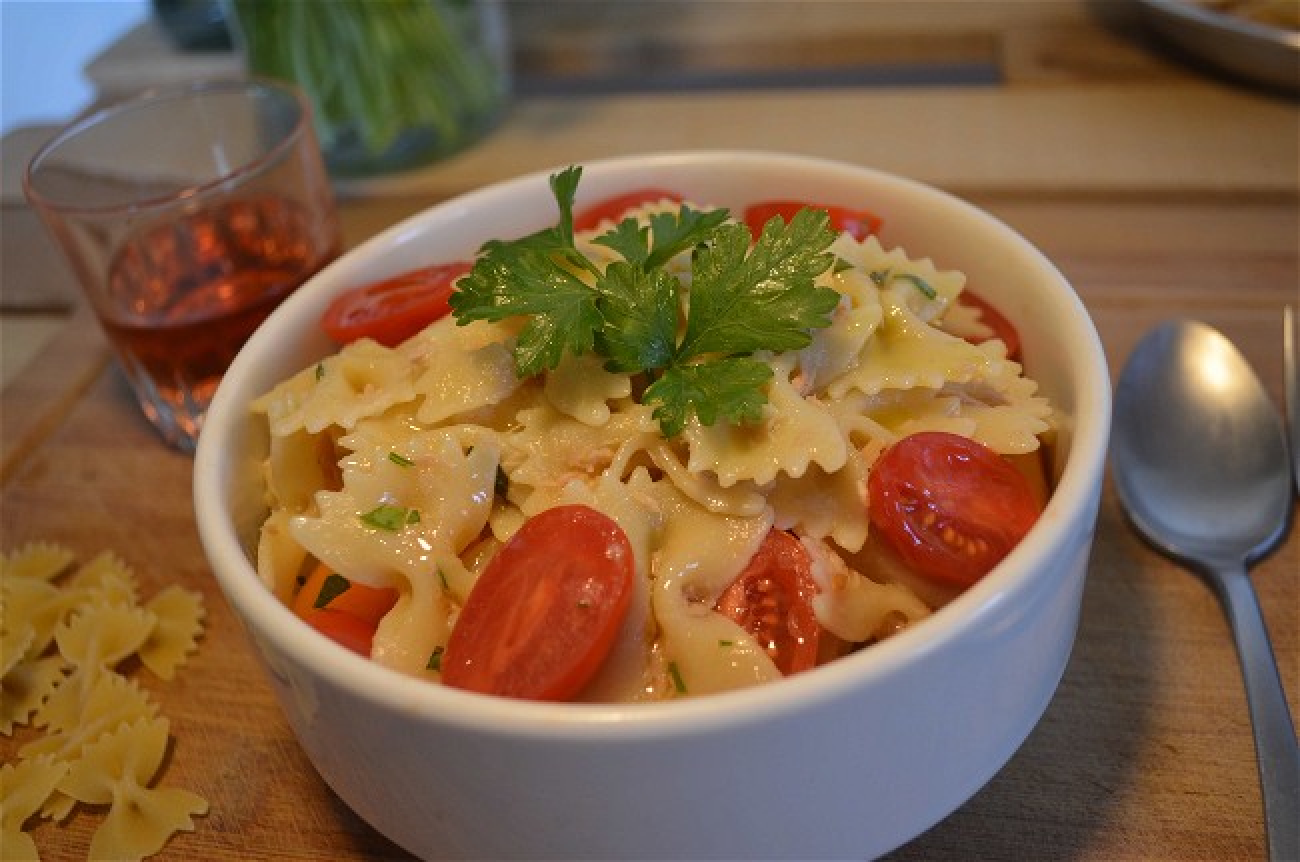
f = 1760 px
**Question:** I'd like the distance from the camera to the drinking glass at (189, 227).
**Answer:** I'd say 41.7 cm.

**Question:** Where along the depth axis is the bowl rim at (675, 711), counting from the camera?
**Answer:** 24.7 cm, roughly.

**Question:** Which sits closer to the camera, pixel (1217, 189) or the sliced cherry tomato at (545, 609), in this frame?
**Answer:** I'd say the sliced cherry tomato at (545, 609).

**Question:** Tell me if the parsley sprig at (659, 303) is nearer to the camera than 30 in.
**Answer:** Yes.

